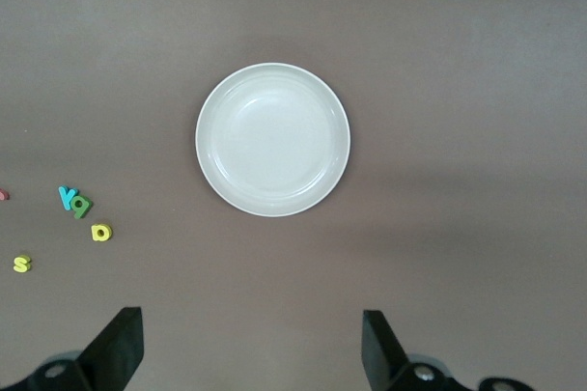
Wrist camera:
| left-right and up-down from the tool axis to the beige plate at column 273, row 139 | right 0.5 cm, then up 7.7 cm |
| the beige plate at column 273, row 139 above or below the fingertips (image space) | above |
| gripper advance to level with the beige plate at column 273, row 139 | 34.5 cm |
